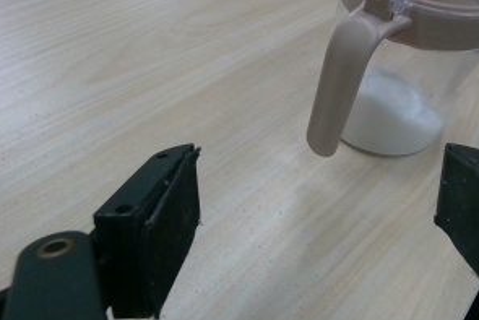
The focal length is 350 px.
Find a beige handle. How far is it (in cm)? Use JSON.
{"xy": [362, 30], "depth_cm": 13.2}
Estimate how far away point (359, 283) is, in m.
0.158
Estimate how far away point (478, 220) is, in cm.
8.2
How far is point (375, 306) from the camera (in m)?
0.152
